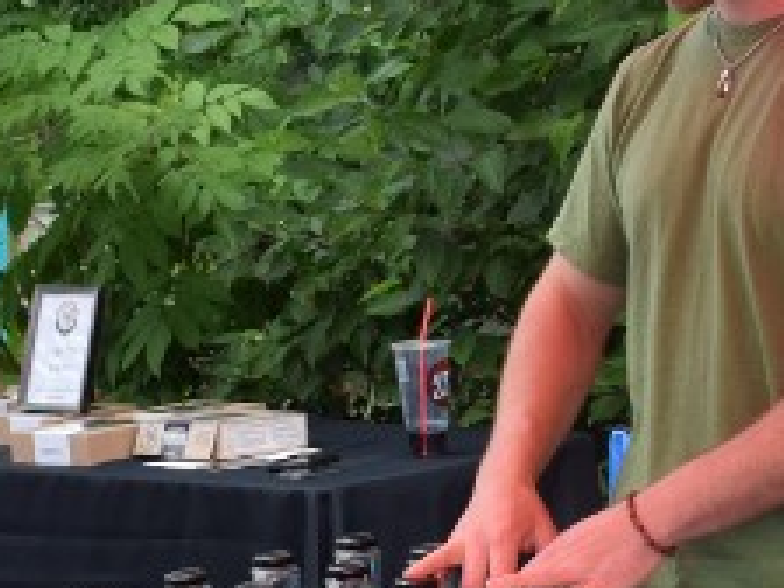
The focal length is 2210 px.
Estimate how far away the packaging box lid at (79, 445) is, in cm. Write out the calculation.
Edge pixels: (7, 442), (136, 442)
True size ≈ 23.8 cm
Size in the image = 136 − 7 = 129 px
Depth = focal length × true size / size in the image = 2210 × 23.8 / 129 = 407.7 cm
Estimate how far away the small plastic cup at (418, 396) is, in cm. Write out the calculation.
Edge pixels: (420, 338), (430, 453)
True size ≈ 21.5 cm
Size in the image = √((430 − 420)² + (453 − 338)²) = 115 px
Depth = focal length × true size / size in the image = 2210 × 21.5 / 115 = 413.2 cm
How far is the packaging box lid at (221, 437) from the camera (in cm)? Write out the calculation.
Edge pixels: (135, 434), (309, 434)
True size ≈ 31.9 cm
Size in the image = 309 − 135 = 174 px
Depth = focal length × true size / size in the image = 2210 × 31.9 / 174 = 405.2 cm
